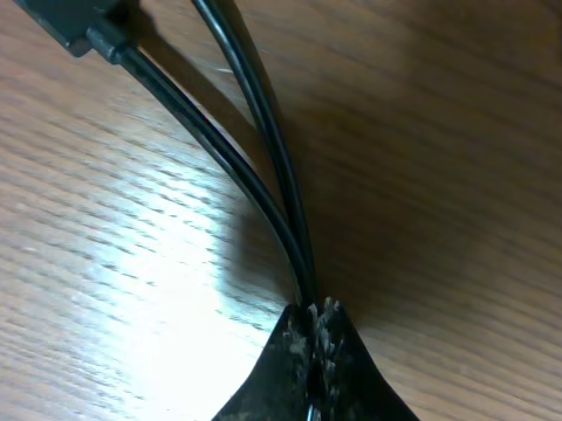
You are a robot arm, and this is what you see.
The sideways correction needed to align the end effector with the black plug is 44 mm left.
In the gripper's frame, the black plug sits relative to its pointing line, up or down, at 74 mm up.
